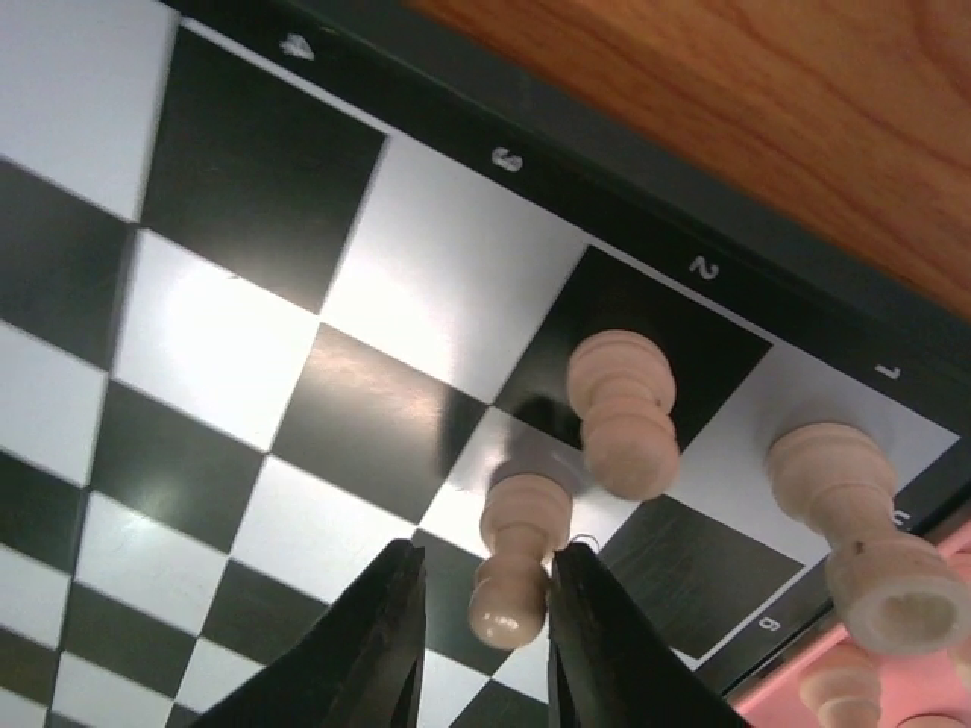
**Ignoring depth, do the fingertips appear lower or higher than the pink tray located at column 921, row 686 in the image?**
higher

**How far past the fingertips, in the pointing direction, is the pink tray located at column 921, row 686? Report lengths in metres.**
0.018 m

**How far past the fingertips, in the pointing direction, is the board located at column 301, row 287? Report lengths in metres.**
0.019 m

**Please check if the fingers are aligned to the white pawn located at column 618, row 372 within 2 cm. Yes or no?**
no

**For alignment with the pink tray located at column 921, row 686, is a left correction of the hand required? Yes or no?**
no

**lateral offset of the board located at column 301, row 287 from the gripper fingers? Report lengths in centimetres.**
left by 3.1 cm

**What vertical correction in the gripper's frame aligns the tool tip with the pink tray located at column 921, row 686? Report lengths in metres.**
down by 0.050 m

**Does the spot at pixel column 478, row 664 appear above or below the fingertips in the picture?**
below

